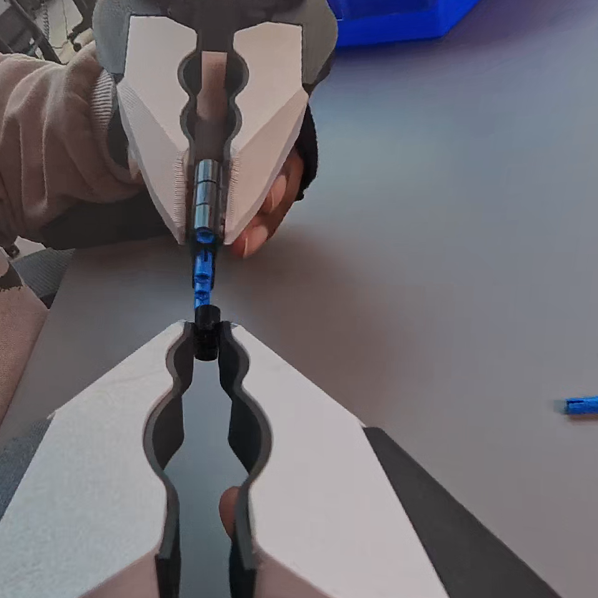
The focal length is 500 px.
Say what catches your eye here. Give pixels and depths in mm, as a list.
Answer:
- small black connector [206, 331]: 136 mm
- blue pin [202, 263]: 140 mm

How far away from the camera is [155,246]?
1.087 feet

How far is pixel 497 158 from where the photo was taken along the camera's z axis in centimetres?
27.4

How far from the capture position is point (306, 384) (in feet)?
0.35

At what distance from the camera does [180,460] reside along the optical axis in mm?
199

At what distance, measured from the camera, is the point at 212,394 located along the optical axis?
0.723 feet

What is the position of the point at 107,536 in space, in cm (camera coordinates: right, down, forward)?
(-2.8, 3.4, 6.5)

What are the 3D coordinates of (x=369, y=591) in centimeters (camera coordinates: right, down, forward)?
(0.9, 3.8, 6.4)

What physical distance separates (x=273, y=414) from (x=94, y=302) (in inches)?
9.70

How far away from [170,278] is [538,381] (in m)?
0.20

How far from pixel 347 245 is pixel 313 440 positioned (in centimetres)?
18.3

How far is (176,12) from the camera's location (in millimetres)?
206

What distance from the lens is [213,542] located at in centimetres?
16.8

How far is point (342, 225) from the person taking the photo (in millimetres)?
277
